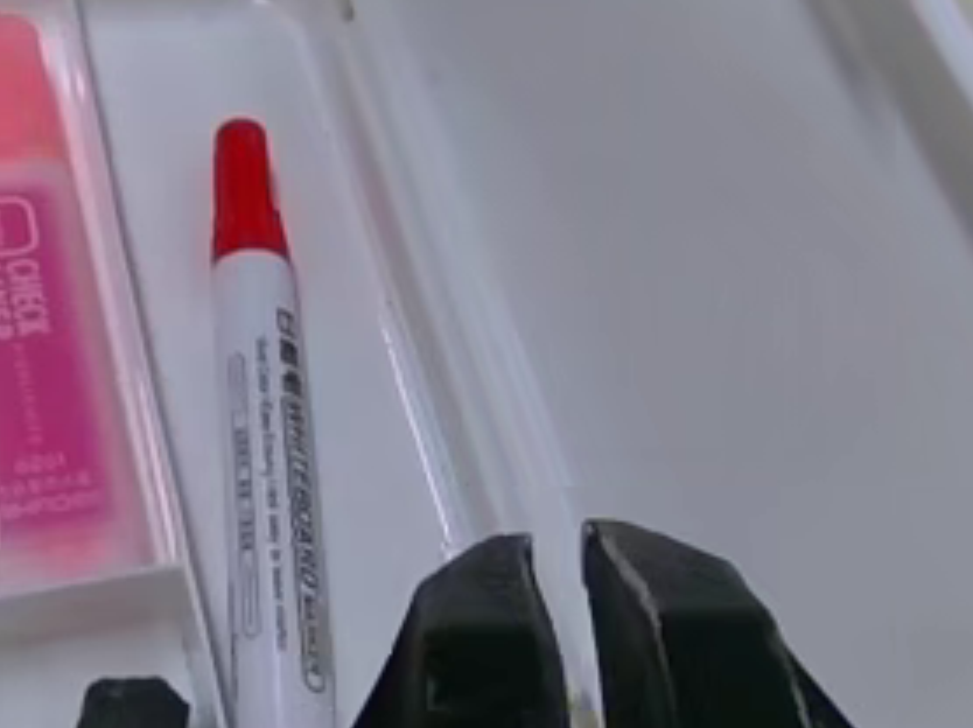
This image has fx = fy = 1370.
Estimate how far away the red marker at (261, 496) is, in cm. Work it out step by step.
Physical size ≈ 1.3 cm
Endpoints: (228, 498), (316, 493)
Size in the image = √((316 − 228)² + (498 − 493)²) = 88 px
Distance from the camera = focal length × physical size ÷ size in the image = 1370 × 1.3 ÷ 88 = 20.2 cm
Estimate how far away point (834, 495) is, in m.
0.171
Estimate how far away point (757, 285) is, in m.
0.183
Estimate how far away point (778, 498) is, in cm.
17.8
